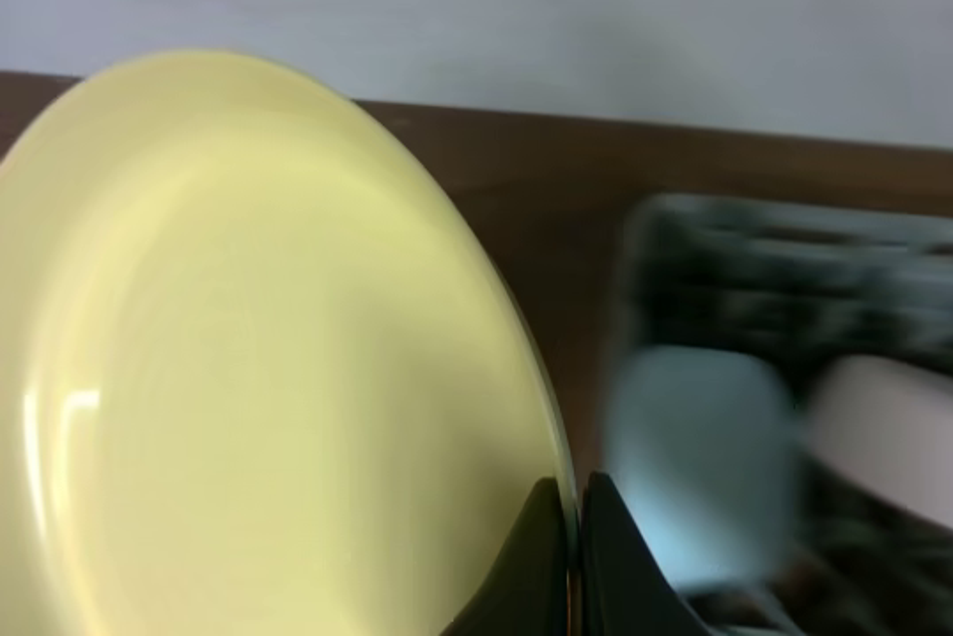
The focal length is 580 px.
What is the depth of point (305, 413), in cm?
14.0
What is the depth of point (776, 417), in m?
0.26
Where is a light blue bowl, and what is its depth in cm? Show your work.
Position in the image: (698, 461)
Endpoints: (690, 347), (710, 589)
Size in pixels = sqrt((710 - 690)**2 + (589 - 347)**2) = 243 px
Actual size ~ 10.7 cm
Distance = focal length * actual size / size in pixels = 580 * 10.7 / 243 = 25.5 cm
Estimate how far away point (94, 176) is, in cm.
13.8
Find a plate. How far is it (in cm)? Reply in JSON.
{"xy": [266, 353], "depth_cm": 14.0}
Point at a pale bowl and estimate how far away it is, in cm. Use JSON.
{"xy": [937, 463], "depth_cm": 24.6}
